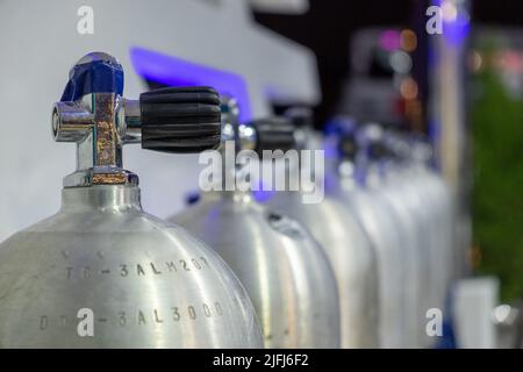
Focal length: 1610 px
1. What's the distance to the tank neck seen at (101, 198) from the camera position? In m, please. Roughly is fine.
1.2 m
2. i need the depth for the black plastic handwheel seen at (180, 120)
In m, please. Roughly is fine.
1.2 m
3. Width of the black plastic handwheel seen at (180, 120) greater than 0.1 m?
no
